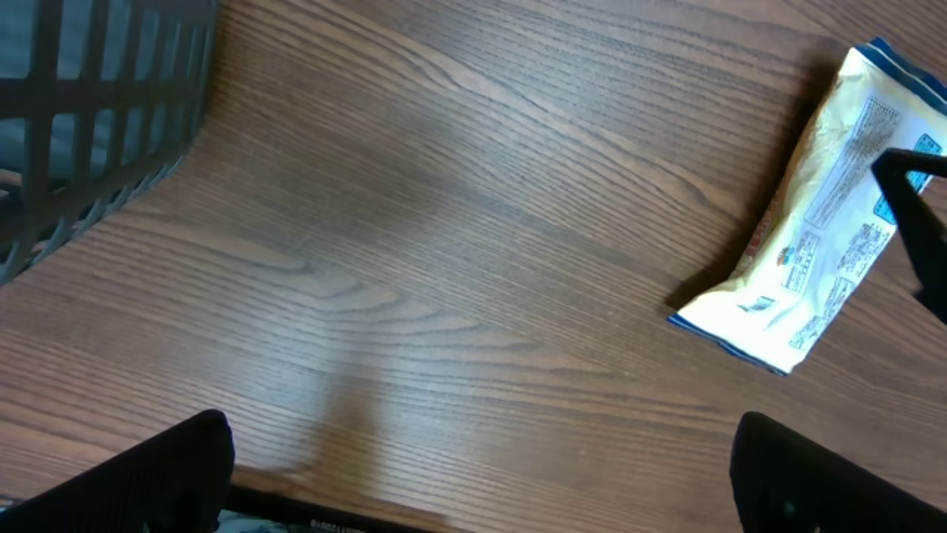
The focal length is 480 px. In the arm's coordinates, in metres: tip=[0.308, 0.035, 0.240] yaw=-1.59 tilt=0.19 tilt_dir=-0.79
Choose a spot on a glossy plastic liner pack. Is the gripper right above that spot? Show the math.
Glossy plastic liner pack: at (767, 311)
Where the gripper would land: (427, 203)
Error right in the picture ≈ 0.254 m
Error up in the picture ≈ -0.081 m
Picture right, in the arm's axes = (cos(yaw), sin(yaw)) = (cos(-1.59), sin(-1.59)) = (-0.019, -1.000)
Picture up, in the arm's axes = (-sin(yaw), cos(yaw)) = (1.000, -0.019)
Move = error right × picture right + error up × picture up = 0.254 × (-0.019, -1.000) + (-0.081) × (1.000, -0.019) = (-0.086, -0.252) m
Goal = tip + move = (0.308, 0.035) + (-0.086, -0.252) = (0.222, -0.217) m
Length of the move = √((-0.086)² + (-0.252)²) = 0.266 m
Lined up (within 0.02 m)? 0.266 ≥ 0.02, so no
